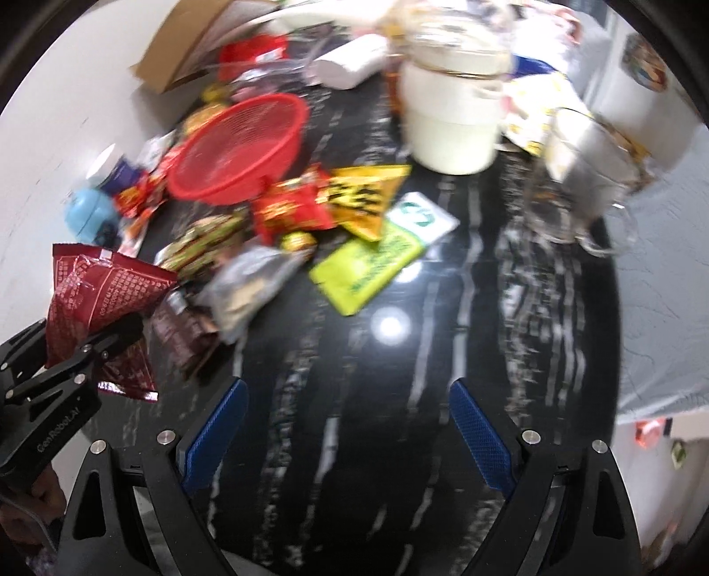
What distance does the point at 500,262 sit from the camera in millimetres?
212

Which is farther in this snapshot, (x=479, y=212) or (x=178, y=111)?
(x=178, y=111)

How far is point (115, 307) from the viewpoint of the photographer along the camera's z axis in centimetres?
12.0

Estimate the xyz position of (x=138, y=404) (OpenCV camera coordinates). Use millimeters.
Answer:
(-245, 119, 232)

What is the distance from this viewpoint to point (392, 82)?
232mm

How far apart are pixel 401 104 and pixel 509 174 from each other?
148mm

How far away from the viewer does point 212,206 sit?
29.5cm

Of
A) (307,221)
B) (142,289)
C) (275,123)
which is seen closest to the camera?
(142,289)

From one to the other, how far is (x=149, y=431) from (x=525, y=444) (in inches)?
13.14

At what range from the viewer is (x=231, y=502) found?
0.610ft

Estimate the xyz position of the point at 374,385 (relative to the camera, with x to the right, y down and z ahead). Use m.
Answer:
(0.020, 0.063, 0.202)

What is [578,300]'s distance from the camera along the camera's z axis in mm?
187

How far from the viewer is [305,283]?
0.780 ft

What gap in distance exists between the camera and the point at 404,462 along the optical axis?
17.9 cm

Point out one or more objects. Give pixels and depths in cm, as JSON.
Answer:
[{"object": "lime-green sachet", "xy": [372, 266], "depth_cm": 22.2}, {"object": "green-gold packet", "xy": [200, 244], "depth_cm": 19.3}, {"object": "silver packet", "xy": [248, 284], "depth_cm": 21.4}, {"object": "white pot", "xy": [452, 129], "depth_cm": 18.2}, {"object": "red packet", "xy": [293, 208], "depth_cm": 22.2}, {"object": "yellow packet", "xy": [364, 200], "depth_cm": 21.4}]

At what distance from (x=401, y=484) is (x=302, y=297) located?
175mm

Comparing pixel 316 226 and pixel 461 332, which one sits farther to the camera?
pixel 316 226

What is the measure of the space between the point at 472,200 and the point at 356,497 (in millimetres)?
284
